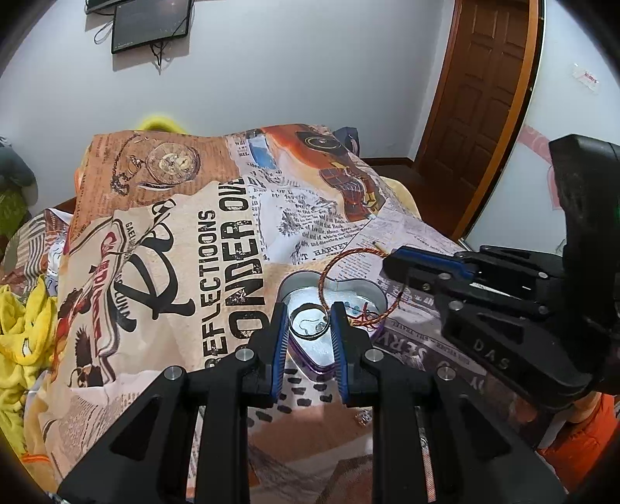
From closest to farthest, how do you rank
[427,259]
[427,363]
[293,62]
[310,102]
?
[427,259] < [427,363] < [293,62] < [310,102]

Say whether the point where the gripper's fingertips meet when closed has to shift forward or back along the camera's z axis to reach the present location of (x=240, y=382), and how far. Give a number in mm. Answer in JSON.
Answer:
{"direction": "back", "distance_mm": 65}

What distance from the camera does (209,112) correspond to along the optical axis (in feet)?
3.470

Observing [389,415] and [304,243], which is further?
[304,243]

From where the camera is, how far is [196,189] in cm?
41.7

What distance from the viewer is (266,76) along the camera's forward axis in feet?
3.460

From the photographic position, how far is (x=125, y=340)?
155 mm

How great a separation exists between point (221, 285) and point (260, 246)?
0.067 m

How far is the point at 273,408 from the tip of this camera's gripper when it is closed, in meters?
0.088

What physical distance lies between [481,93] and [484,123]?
9.95 inches

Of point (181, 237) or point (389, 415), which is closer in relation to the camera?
point (389, 415)

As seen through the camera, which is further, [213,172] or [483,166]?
[483,166]

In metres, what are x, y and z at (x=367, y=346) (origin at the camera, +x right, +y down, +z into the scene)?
(0.023, 0.038, 0.088)

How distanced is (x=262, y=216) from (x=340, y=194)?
154mm

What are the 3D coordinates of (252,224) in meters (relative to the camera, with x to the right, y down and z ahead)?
(-0.075, -0.032, 0.297)

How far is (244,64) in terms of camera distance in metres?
0.947

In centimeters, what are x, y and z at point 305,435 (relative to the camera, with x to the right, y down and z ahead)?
(-0.4, 13.5, 13.5)

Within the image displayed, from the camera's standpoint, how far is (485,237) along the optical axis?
1018 millimetres

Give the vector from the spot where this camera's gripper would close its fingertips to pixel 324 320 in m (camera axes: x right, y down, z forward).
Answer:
(0.012, 0.027, 0.071)

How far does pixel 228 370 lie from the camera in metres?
0.069

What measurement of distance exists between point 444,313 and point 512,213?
46.65 inches

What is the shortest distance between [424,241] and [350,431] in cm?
27.3

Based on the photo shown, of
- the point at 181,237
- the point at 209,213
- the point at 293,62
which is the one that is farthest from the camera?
the point at 293,62

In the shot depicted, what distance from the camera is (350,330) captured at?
9.8 centimetres

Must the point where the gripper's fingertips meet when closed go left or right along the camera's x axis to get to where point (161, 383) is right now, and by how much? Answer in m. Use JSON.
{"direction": "left", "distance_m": 0.048}

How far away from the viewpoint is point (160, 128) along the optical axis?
96.2cm

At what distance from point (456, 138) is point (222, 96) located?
172.0 cm
